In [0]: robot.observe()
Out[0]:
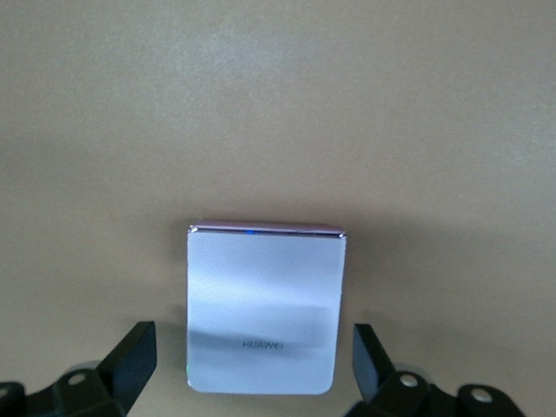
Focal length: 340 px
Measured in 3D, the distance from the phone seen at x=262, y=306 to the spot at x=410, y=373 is 0.07 m.
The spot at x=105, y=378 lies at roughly 0.11 m from the camera.
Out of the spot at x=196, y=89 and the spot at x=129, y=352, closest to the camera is the spot at x=129, y=352.
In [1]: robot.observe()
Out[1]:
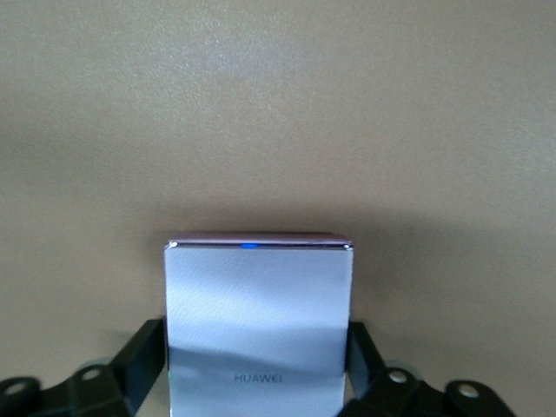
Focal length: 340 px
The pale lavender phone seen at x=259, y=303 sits 0.13 m from the camera.
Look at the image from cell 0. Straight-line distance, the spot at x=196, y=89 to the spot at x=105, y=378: 0.12 m.
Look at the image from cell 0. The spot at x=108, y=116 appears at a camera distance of 0.16 m.
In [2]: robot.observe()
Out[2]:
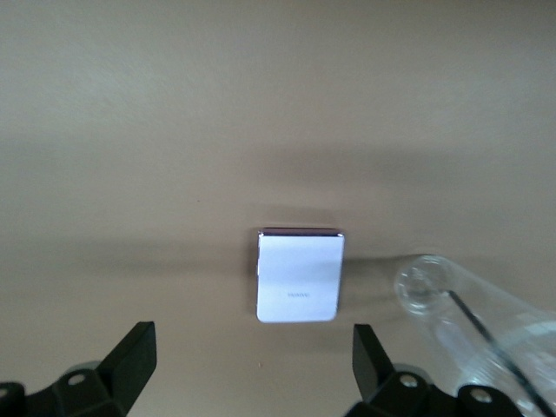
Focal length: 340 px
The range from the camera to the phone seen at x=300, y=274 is 0.30 m.
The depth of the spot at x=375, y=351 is 0.12 m.
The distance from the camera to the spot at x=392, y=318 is 0.34 m.
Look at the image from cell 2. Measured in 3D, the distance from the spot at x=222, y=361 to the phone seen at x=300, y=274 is 0.12 m.
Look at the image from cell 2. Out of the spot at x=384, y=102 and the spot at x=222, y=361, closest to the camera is the spot at x=384, y=102.
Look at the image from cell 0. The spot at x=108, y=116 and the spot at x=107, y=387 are 0.12 m apart.
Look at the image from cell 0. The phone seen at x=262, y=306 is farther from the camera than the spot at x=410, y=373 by 0.05 m.
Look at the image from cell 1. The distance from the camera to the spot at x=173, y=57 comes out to 0.13 m.
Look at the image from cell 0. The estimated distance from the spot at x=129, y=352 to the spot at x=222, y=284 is 0.05 m.
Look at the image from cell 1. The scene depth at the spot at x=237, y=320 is 0.13 m.
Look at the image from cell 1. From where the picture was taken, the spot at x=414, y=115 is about 0.14 m away.
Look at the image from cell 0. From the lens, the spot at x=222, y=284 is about 0.15 m away.
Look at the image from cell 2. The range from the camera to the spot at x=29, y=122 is 0.27 m.
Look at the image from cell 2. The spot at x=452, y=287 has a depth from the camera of 0.33 m.
